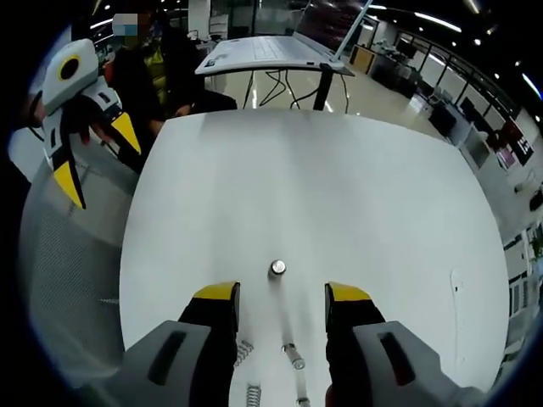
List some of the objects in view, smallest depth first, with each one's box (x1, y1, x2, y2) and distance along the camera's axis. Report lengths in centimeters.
metal cylinder: [283, 343, 305, 370]; 12.6 cm
metal spring: [234, 340, 254, 367]; 15.3 cm
metal cylinder: [268, 259, 286, 278]; 15.3 cm

